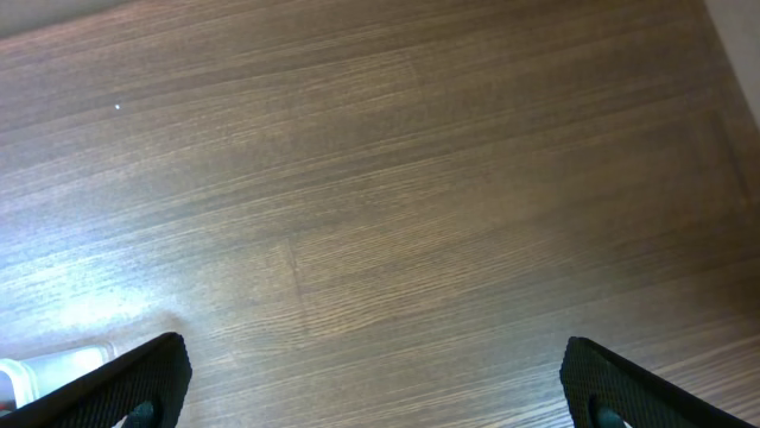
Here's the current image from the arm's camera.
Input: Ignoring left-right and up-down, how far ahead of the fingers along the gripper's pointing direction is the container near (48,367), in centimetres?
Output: 19.2 centimetres
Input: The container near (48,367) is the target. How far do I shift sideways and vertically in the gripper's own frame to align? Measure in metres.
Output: Left 0.310 metres, down 0.211 metres
